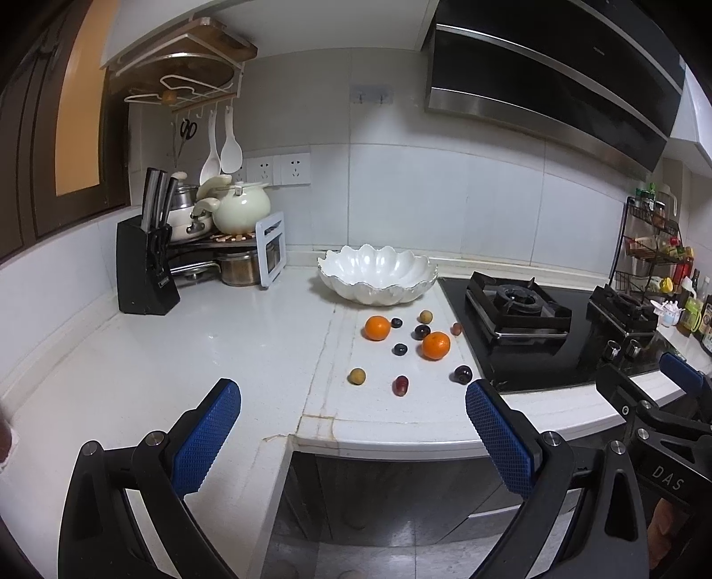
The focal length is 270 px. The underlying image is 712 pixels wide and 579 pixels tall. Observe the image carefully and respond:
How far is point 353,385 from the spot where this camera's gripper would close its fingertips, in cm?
26.0

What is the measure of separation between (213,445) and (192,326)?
50.6 cm

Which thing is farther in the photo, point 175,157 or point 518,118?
point 175,157

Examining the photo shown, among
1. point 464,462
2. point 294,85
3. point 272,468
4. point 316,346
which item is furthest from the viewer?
point 294,85

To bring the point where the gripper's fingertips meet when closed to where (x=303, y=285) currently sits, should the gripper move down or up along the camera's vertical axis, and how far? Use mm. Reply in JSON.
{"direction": "up", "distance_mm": 79}

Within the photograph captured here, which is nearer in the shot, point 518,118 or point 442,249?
point 518,118

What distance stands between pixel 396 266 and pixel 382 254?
0.177 feet

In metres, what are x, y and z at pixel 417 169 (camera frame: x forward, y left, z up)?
(0.672, -0.176, 0.364)

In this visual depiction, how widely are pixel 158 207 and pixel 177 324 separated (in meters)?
0.257

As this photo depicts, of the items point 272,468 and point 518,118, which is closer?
point 272,468

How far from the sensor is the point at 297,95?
0.594 metres

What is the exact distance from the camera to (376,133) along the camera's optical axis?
63.6 centimetres

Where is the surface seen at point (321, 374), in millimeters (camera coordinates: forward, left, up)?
(396, 47, -107)

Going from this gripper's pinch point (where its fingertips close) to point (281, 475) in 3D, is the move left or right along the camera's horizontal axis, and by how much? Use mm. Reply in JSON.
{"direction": "left", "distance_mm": 79}

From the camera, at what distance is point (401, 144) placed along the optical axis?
645 mm

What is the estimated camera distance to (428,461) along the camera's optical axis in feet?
1.031

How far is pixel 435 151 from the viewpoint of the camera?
64.2 cm

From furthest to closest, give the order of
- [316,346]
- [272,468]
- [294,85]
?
[294,85], [316,346], [272,468]

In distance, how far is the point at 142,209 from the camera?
417 mm

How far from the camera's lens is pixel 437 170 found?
667mm

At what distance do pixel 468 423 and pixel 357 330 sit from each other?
0.864 feet

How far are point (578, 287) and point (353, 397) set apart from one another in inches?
35.88

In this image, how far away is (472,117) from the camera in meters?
0.556

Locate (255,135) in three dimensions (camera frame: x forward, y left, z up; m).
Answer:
(0.653, 0.284, 0.485)

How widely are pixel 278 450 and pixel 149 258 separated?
0.491m

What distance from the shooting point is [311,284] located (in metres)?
0.691

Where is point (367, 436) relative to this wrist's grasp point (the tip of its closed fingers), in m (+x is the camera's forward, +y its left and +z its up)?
(0.167, -0.017, -0.124)
